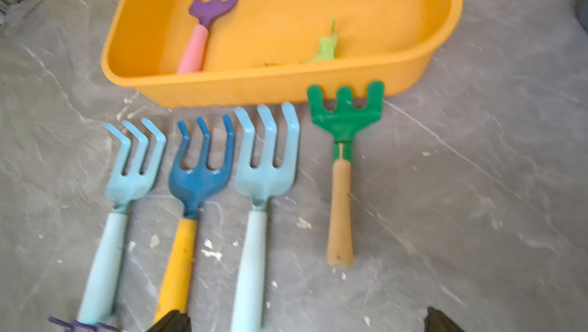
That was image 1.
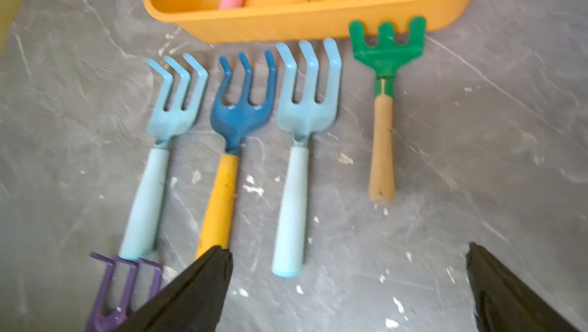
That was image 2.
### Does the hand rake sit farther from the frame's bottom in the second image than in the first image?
Yes.

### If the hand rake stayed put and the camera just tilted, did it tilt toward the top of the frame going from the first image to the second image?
No.

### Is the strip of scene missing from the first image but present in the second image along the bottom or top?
Bottom.

